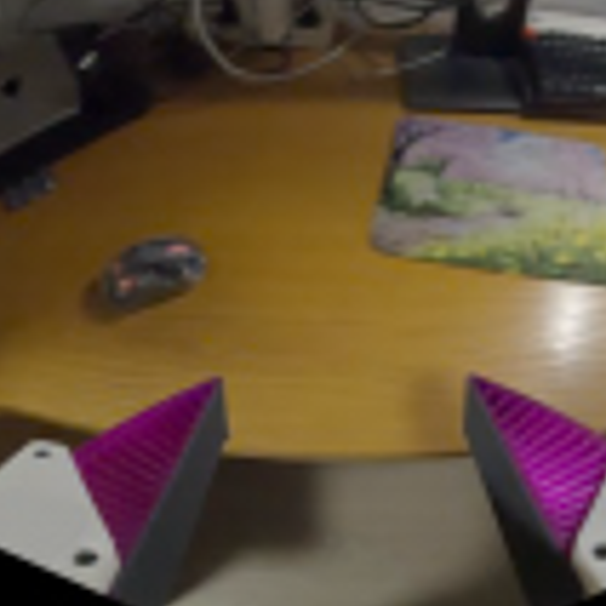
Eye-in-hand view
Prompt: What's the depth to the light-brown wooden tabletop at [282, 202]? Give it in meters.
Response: 0.507 meters.

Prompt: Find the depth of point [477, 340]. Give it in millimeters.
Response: 410 millimeters.

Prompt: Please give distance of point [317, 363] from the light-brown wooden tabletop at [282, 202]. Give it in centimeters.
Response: 18.3 centimeters.

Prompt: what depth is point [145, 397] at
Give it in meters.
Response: 0.400 meters.

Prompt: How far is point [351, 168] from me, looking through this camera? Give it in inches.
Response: 20.9 inches.

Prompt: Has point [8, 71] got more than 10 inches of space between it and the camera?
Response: Yes.

